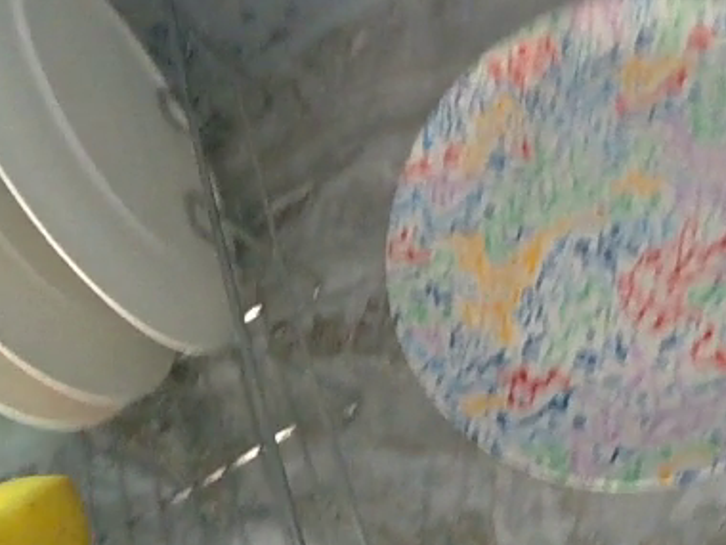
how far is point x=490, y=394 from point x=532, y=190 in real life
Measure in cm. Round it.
11
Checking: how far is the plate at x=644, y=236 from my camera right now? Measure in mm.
351
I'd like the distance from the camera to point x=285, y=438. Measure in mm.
443
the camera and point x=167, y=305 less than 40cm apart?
yes
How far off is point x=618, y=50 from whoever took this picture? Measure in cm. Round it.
38
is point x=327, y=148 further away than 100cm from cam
no
